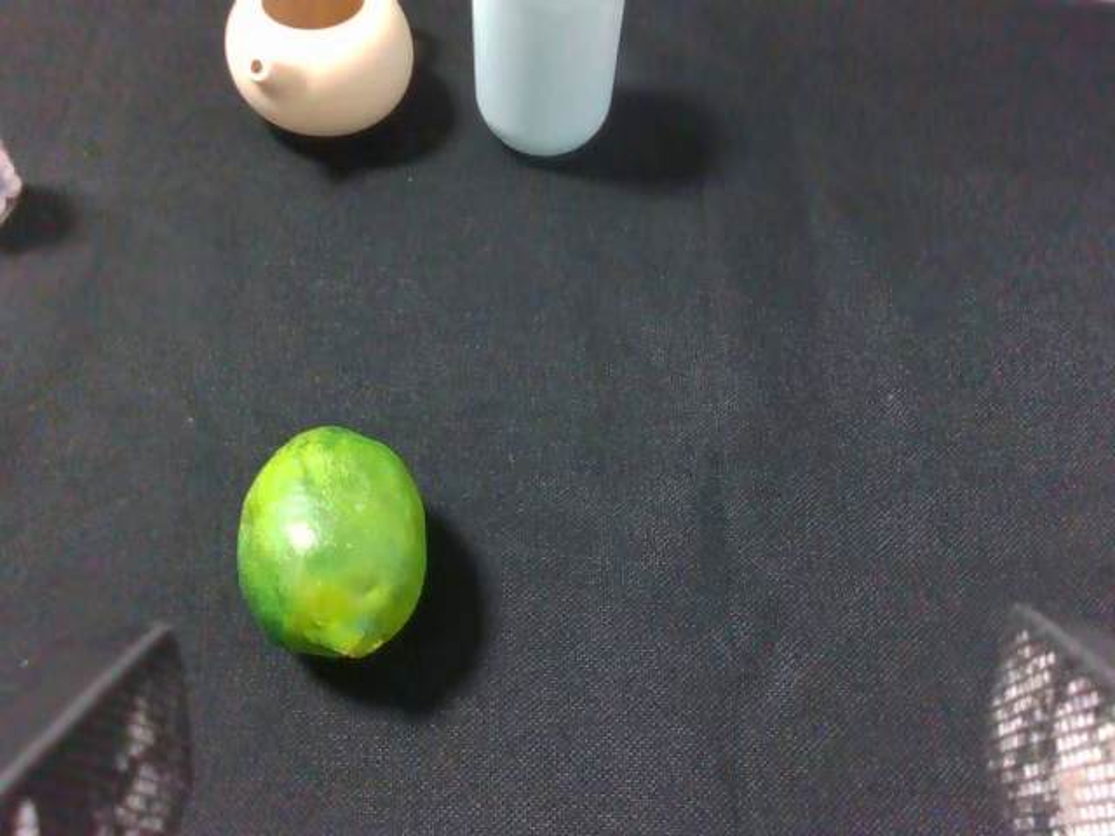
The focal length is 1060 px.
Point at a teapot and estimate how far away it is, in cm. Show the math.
Position in the image: (319, 65)
Endpoints: (229, 68), (412, 68)
Apparent size = 412 − 229 = 183 px
Actual size ≈ 8.4 cm
Depth = focal length × actual size ÷ apparent size = 1060 × 8.4 ÷ 183 = 48.7 cm
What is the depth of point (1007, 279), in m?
0.501
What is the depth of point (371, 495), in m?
0.351
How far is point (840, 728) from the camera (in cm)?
37.5
